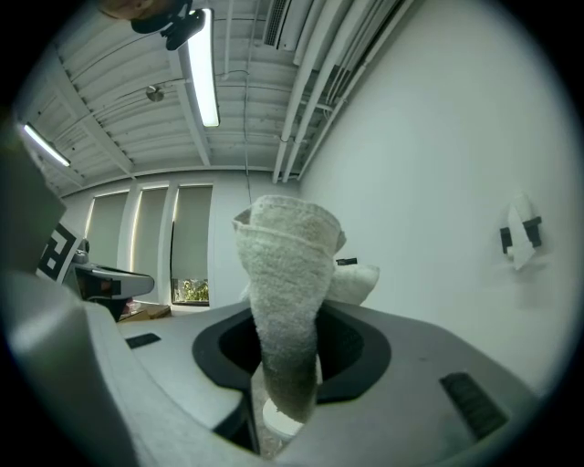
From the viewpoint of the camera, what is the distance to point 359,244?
1.143 metres

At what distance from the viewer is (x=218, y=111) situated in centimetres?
116.0

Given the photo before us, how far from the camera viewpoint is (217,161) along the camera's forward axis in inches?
86.16

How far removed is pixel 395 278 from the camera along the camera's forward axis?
768mm

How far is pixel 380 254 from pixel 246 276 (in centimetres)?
191.0

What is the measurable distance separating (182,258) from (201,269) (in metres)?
0.404

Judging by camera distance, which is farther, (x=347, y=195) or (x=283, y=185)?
(x=283, y=185)

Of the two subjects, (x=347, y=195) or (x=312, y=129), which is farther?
(x=312, y=129)

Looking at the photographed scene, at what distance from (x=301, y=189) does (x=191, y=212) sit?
2130 mm

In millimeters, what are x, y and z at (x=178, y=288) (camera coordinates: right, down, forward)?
(-2011, 1122, 1934)

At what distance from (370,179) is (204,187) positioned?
274.0cm

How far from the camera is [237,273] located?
2.061m

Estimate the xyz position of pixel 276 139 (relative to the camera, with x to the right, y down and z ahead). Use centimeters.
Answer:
(-22.2, -143.2, 202.9)

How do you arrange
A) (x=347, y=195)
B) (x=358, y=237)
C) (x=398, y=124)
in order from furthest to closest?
1. (x=347, y=195)
2. (x=358, y=237)
3. (x=398, y=124)

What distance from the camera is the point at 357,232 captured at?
1.166 meters

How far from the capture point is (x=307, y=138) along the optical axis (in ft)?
6.711

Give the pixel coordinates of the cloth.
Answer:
(285,275)

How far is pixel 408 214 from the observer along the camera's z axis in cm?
69.5
